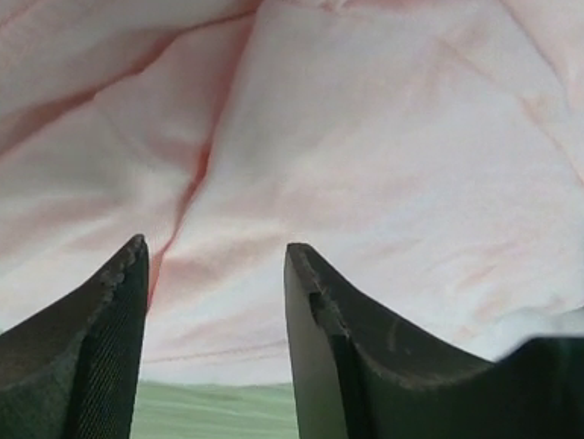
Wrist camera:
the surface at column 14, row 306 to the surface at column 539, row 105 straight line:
15.9 cm
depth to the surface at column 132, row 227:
15.8 cm
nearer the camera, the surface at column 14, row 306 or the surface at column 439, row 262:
The surface at column 14, row 306
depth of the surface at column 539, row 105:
16.9 cm
